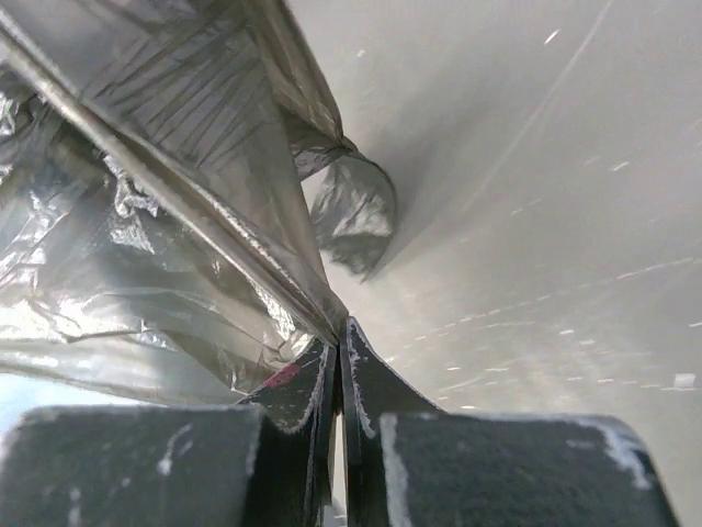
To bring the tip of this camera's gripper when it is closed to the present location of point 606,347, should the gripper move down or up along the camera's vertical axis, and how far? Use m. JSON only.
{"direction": "down", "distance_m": 0.041}

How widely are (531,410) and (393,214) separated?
0.650 feet

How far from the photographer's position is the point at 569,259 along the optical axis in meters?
0.331

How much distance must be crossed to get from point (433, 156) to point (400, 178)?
0.034 meters

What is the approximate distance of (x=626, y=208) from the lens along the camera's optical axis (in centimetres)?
31.6

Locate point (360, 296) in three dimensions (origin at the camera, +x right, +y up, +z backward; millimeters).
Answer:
(9, -28, -401)

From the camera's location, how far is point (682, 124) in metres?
0.301

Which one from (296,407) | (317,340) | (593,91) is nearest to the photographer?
(296,407)

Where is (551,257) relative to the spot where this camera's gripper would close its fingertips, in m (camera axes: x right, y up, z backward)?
(0.161, 0.028, -0.188)

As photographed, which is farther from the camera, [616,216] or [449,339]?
[449,339]

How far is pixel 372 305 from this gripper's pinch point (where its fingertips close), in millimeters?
249

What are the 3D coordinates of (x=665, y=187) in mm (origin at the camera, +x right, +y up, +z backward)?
(226, 58, -306)

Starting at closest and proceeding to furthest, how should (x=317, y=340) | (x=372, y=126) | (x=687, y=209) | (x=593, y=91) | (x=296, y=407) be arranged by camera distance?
1. (x=296, y=407)
2. (x=317, y=340)
3. (x=687, y=209)
4. (x=593, y=91)
5. (x=372, y=126)

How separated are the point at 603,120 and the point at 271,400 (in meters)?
0.343

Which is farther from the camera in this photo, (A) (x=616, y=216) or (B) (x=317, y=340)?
(A) (x=616, y=216)

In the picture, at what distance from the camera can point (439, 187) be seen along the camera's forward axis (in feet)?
1.212

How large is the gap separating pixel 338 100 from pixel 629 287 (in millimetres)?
291

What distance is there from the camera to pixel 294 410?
2.91 inches

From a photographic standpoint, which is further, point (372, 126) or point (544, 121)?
point (372, 126)

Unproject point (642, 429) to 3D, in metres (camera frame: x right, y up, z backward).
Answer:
(0.216, -0.121, -0.315)

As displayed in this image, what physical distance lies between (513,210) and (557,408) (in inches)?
6.36

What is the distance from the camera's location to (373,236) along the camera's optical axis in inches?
14.98

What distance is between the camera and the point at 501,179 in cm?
34.9

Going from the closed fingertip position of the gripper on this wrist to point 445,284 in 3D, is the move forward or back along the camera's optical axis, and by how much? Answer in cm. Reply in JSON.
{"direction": "forward", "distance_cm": 22.1}

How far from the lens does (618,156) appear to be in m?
0.317

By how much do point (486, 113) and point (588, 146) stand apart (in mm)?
82

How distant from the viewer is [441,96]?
366 mm
